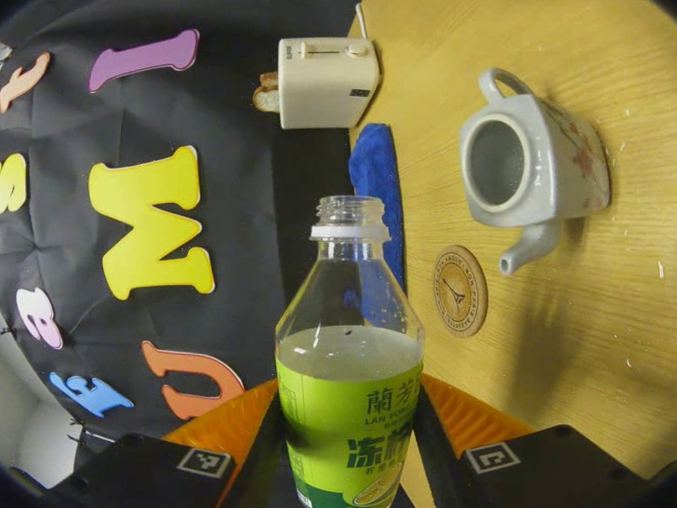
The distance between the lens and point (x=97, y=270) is 52 centimeters.
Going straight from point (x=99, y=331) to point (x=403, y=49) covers 93 centimeters.
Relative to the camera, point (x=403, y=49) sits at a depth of 28 centimeters.
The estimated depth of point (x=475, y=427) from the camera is 8 centimeters.
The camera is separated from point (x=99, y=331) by 56 centimeters.
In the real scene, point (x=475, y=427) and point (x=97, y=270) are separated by 75 centimeters, point to point.
